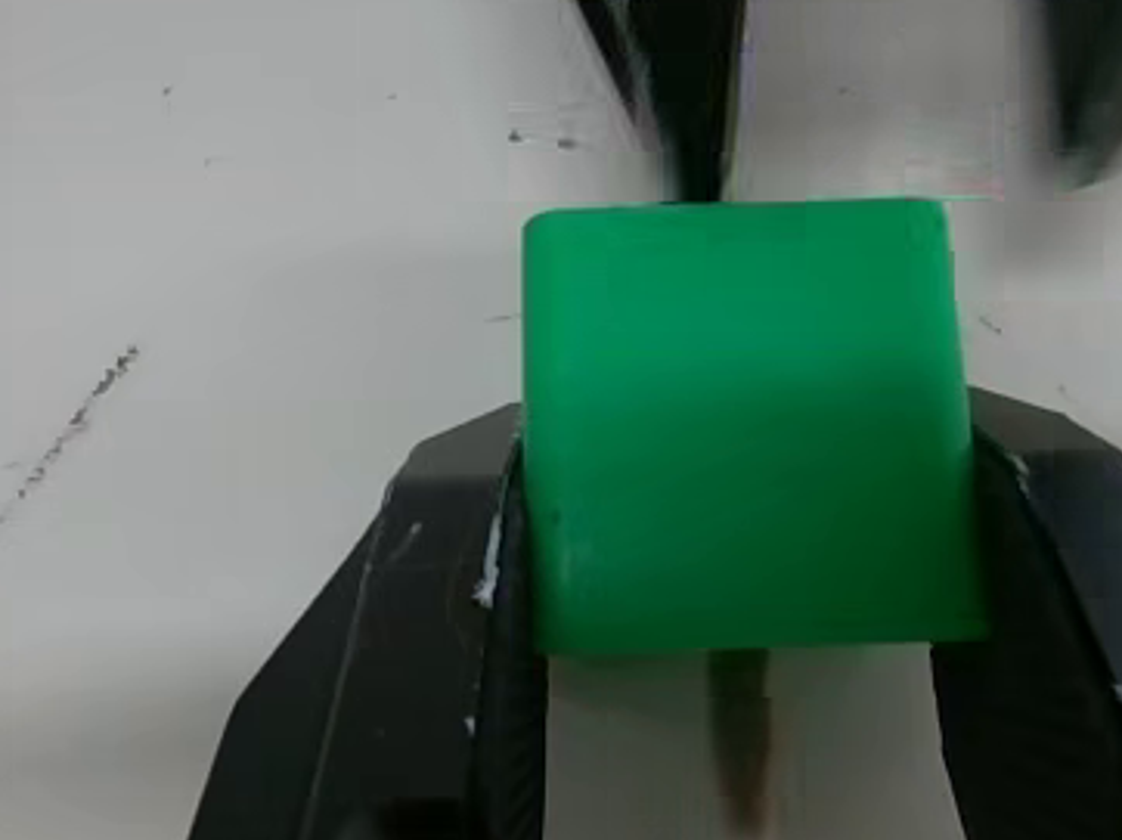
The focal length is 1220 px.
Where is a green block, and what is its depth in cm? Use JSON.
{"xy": [748, 426], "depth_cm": 7.8}
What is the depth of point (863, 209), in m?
0.084
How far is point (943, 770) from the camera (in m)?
0.092
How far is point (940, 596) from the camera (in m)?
0.075
